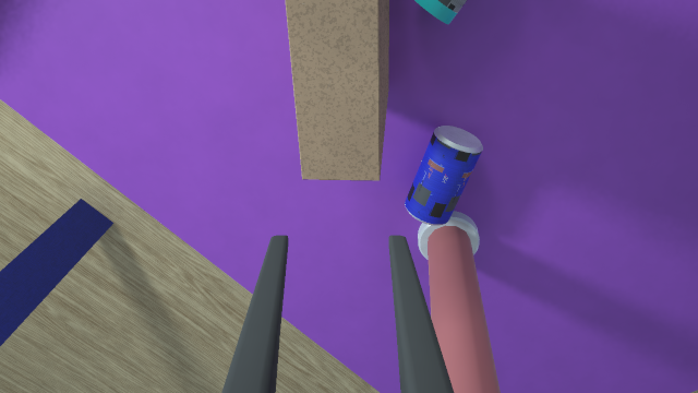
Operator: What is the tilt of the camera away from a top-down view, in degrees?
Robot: 31 degrees
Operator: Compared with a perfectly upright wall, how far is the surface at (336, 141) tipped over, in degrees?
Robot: 90 degrees
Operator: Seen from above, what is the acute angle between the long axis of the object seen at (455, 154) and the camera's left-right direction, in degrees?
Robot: 74 degrees
